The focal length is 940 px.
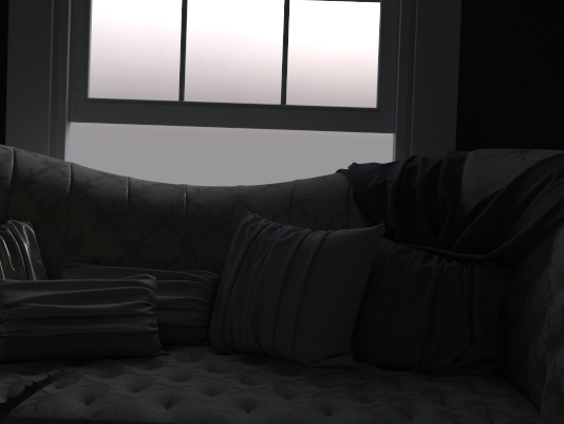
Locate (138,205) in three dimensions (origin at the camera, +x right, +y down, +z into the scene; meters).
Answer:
(-0.51, -0.02, 3.33)

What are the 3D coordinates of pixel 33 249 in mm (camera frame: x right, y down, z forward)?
(-838, 124, 3150)

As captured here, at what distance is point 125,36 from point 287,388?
188 centimetres

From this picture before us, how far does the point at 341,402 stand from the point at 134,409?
0.54 meters

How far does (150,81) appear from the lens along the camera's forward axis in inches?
154

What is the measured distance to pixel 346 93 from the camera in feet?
12.8

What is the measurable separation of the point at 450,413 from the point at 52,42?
228cm

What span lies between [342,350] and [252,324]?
291 mm

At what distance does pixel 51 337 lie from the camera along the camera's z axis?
2.78 metres

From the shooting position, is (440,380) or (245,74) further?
(245,74)

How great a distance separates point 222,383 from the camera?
264cm

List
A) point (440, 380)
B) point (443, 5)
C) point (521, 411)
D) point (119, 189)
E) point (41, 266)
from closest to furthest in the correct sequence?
point (521, 411)
point (440, 380)
point (41, 266)
point (119, 189)
point (443, 5)

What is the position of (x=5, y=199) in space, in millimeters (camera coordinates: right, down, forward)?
(-962, -45, 3247)

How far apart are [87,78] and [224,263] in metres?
1.14

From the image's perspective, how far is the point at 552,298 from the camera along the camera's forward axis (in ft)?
8.57

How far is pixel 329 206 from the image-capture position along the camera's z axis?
3299 mm

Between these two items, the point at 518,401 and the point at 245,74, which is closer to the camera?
the point at 518,401

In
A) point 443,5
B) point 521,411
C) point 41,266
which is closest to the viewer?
point 521,411

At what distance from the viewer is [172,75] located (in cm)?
390

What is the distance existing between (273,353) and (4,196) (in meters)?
1.11

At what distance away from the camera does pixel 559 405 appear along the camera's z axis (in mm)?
2452

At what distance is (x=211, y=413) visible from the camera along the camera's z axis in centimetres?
240
